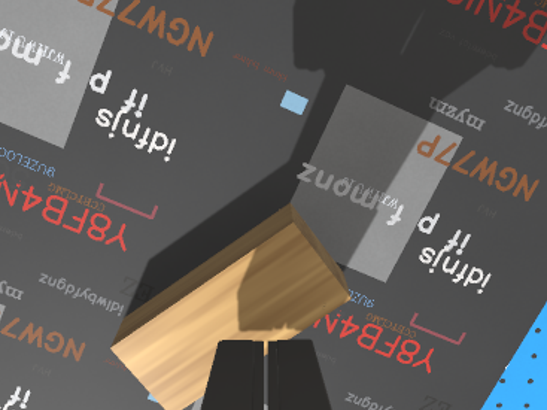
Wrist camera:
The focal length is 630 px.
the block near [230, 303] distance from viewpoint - 15 centimetres.
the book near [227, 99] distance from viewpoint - 15 centimetres.
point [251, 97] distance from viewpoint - 15 centimetres.
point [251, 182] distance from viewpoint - 16 centimetres.
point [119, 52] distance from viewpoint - 15 centimetres.
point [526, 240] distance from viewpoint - 17 centimetres.
